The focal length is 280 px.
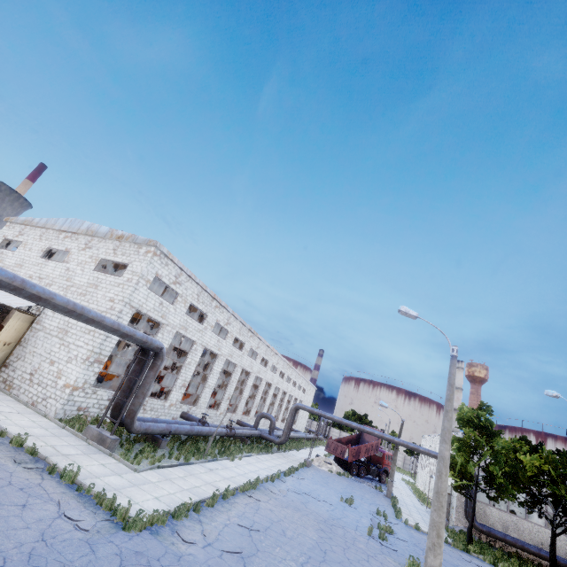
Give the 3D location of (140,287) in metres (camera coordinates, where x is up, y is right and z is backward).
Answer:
(-0.26, -9.37, -18.56)

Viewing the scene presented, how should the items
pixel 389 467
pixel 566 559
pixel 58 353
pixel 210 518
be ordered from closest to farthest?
pixel 210 518 < pixel 58 353 < pixel 566 559 < pixel 389 467

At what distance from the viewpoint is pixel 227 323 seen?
95.1 feet

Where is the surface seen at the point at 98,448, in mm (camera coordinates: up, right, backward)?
(-7608, -8506, -13055)

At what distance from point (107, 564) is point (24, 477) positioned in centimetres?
450

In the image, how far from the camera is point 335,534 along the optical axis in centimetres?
1342

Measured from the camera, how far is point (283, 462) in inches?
1024

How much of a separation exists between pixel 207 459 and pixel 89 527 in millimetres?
11553

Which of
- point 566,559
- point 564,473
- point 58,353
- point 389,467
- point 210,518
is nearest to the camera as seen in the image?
point 210,518

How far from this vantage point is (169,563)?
7348 mm

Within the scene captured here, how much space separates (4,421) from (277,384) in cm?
3698

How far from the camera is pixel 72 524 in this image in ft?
24.3

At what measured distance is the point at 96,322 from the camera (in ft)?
38.1

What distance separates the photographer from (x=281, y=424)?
169ft

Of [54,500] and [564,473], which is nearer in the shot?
[54,500]

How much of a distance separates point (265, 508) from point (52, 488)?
900cm

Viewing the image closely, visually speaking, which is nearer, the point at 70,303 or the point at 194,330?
the point at 70,303

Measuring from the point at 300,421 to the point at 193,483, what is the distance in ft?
185

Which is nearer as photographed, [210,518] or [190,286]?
[210,518]

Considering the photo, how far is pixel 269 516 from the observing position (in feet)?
41.5

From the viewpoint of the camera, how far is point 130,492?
1026cm

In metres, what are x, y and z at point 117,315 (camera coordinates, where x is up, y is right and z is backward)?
(-1.98, -10.19, -17.39)

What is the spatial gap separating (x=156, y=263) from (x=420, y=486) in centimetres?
4992
